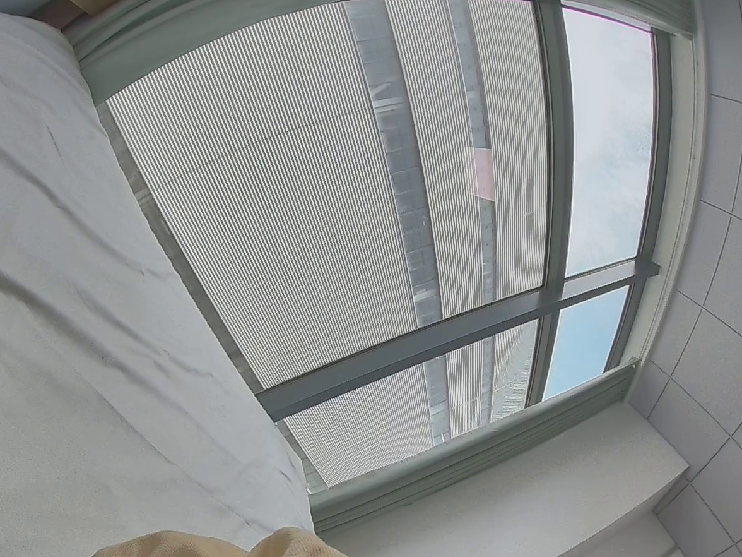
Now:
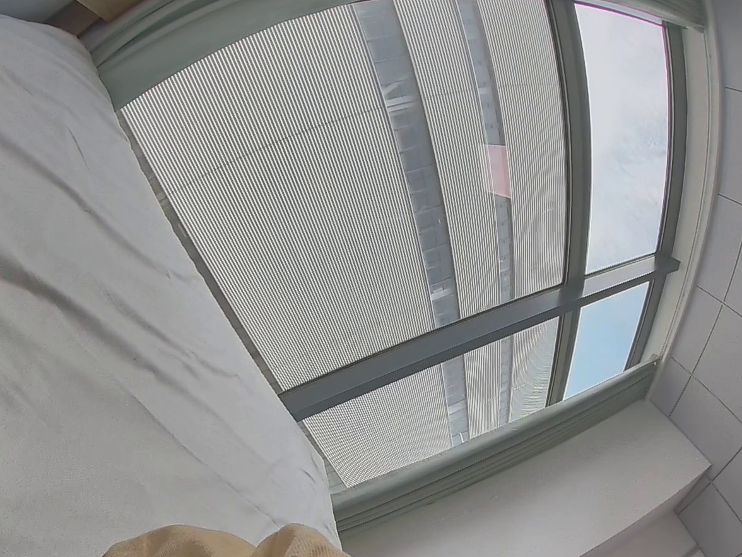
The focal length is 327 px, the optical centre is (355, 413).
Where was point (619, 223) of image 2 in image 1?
[604, 227]
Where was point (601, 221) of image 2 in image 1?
[582, 225]
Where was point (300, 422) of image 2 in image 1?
[279, 421]
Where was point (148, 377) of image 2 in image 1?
[117, 376]
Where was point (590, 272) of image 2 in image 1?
[570, 275]
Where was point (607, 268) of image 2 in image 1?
[588, 271]
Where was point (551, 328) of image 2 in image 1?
[530, 329]
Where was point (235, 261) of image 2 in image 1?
[213, 258]
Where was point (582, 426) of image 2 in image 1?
[561, 427]
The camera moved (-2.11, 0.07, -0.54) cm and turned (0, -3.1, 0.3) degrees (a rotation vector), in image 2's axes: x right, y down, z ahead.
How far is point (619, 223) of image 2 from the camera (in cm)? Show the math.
In image 1: (604, 227)
Lens distortion: too large to triangulate
Depth by eye ≈ 135.8 cm
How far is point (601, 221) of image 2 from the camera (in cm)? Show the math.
In image 1: (582, 225)
Lens distortion: too large to triangulate
Depth by eye ≈ 133.3 cm
